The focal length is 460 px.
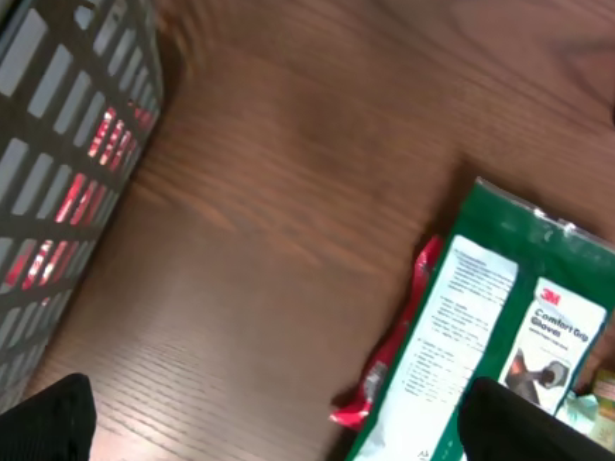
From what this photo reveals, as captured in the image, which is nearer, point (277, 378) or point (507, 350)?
point (507, 350)

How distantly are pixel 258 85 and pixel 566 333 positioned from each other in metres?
0.303

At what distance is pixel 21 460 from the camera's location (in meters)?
0.067

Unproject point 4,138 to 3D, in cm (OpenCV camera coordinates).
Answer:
(-9.6, -2.9, 13.8)

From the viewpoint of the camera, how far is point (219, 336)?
360 mm

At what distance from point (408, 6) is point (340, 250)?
218mm

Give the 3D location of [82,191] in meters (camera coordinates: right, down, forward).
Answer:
(-0.119, -0.021, 0.234)

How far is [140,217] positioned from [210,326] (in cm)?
10.4

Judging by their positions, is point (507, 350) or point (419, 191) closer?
point (507, 350)

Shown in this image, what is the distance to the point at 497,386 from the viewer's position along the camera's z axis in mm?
88

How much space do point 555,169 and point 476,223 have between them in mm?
118

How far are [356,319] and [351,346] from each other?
2.2 cm

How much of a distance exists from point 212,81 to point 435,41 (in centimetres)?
19.3

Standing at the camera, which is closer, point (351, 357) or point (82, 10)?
point (82, 10)

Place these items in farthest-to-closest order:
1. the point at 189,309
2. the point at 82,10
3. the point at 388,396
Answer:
the point at 189,309 > the point at 388,396 > the point at 82,10

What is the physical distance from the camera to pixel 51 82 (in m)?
0.152

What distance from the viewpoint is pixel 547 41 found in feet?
1.357

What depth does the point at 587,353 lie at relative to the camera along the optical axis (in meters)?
0.349

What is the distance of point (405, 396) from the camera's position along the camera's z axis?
327mm

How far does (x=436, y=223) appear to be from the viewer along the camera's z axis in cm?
38.9

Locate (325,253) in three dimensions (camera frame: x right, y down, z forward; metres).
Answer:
(0.013, 0.018, 0.375)

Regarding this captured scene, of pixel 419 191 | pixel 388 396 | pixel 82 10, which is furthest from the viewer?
pixel 419 191

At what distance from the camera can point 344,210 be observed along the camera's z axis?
0.380 m
